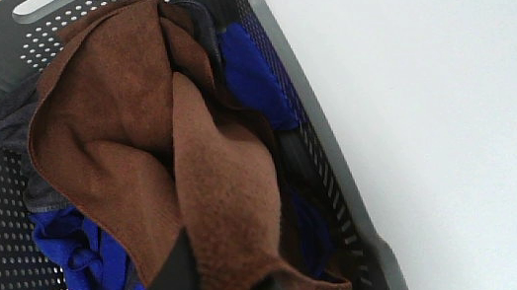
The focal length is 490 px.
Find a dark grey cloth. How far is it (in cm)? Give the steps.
Pixel: (7, 119)
Opposite edges: (10, 91), (38, 212)
Size in pixels = √((38 - 10)² + (212 - 91)²) = 124 px
Physical size ≈ 11.5 cm
Depth = focal length · physical size / size in pixels = 490 · 11.5 / 124 = 45.4 cm
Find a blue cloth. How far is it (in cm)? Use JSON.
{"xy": [251, 80], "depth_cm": 44.7}
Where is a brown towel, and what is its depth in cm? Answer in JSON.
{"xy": [136, 136], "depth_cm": 40.0}
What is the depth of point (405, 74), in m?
0.478
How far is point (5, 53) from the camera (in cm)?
43.7
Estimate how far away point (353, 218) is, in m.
0.296
